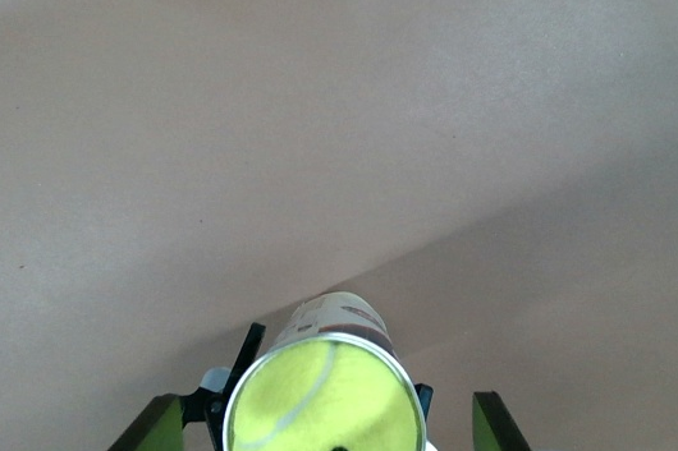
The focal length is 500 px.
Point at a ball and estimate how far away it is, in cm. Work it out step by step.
Location: (325, 435)
Edges: (224, 430), (425, 430)
Span in the image = 425 - 224 = 201 px
True span ≈ 6.8 cm
Depth = focal length * true span / span in the image = 500 * 6.8 / 201 = 16.9 cm
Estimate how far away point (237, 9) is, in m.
0.369
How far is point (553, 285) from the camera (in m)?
0.392
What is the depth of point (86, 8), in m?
0.367
